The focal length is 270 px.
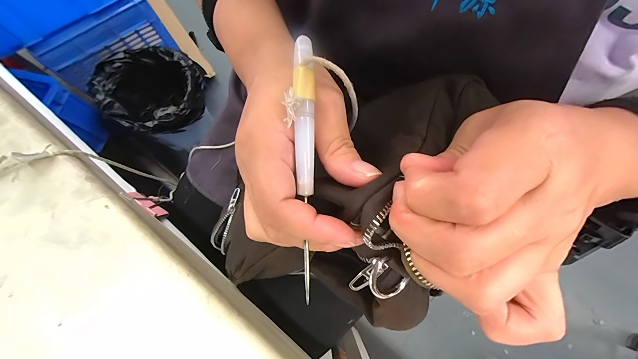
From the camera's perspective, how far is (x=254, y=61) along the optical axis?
171mm

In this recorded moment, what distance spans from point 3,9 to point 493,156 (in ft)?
3.51

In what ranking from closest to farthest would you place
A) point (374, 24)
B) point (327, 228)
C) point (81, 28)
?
point (327, 228), point (374, 24), point (81, 28)

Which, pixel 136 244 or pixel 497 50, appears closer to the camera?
pixel 497 50

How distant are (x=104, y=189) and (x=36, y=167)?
59mm

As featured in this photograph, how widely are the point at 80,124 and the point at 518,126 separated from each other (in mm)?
1041

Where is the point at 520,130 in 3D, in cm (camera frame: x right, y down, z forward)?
(7.4, -1.8, 9.9)

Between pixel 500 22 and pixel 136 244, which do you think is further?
pixel 136 244

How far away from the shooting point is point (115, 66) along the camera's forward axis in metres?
0.84

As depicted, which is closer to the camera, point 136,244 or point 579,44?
point 579,44

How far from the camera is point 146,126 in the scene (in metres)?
0.76

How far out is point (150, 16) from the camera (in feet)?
2.66

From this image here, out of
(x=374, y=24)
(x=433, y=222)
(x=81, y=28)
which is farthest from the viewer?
(x=81, y=28)

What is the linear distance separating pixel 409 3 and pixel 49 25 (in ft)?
3.35

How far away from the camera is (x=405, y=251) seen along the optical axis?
135 millimetres

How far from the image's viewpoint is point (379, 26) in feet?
0.56

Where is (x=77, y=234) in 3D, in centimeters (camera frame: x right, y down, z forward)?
(-19.5, 4.5, 21.9)

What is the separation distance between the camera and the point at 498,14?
138 mm

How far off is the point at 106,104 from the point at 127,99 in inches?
4.46

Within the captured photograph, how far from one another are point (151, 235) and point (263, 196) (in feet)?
0.50

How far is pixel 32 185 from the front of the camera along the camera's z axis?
0.748 ft

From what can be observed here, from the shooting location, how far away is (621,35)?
129mm

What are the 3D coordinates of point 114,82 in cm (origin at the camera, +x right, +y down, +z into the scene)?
(-63.4, -30.2, 84.0)
